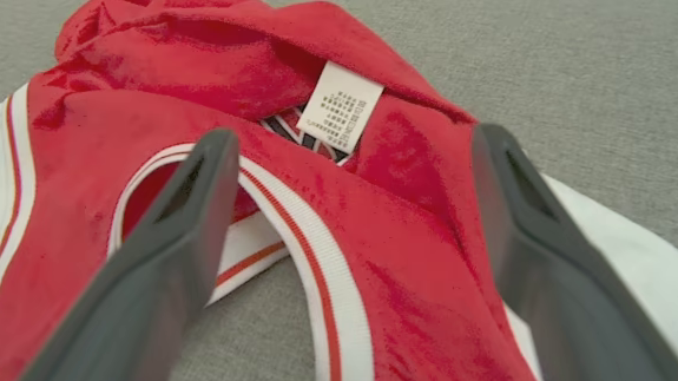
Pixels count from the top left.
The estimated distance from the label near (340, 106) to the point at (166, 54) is 9.1 centimeters.
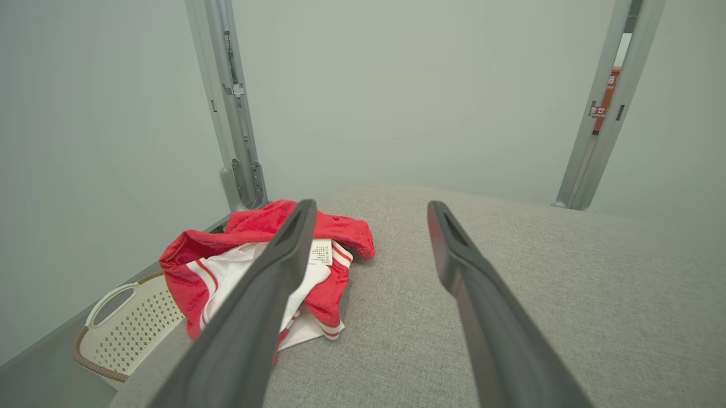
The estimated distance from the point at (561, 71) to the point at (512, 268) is 54.2 centimeters.
